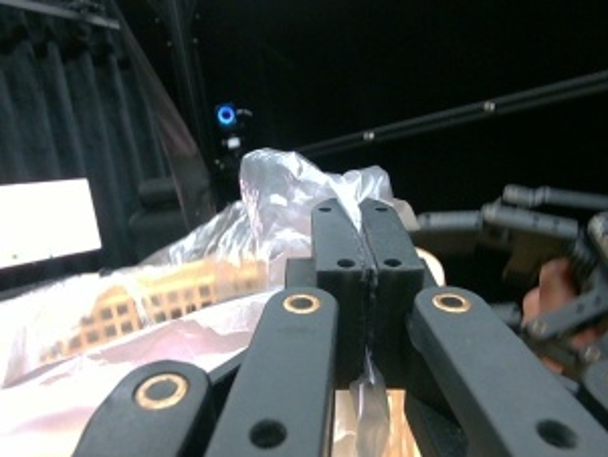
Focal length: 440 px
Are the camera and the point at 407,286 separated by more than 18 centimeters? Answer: No
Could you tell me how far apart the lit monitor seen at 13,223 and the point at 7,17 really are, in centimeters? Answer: 102.6
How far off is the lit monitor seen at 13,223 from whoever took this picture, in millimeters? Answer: 1874
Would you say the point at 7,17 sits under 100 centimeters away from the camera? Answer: No
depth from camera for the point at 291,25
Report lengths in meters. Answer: 1.338
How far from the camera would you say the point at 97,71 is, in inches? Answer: 96.0
